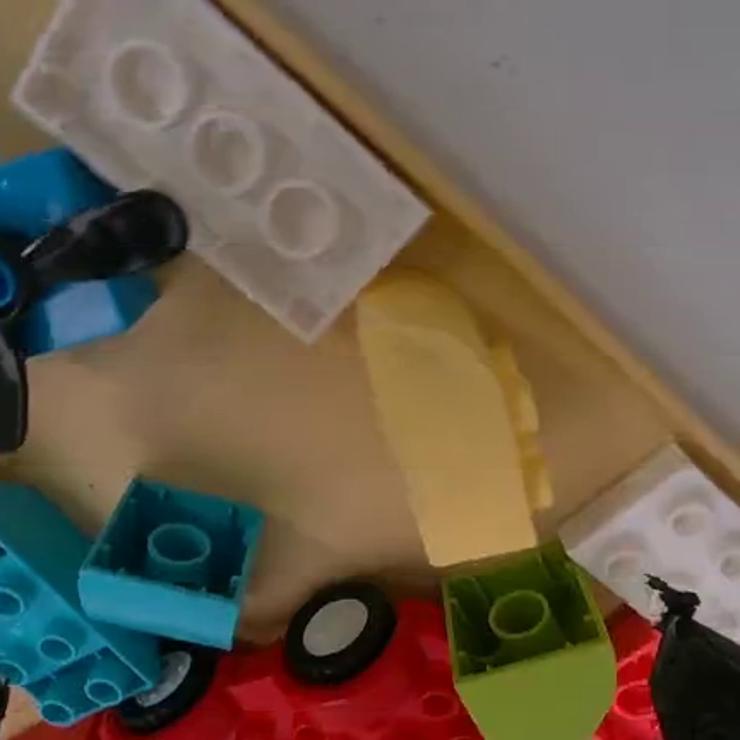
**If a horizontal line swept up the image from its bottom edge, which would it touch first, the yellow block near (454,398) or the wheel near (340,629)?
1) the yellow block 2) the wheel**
2

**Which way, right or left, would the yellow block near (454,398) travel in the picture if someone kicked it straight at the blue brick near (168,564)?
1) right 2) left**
2

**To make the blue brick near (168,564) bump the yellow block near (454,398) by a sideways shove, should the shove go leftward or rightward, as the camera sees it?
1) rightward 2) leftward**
1

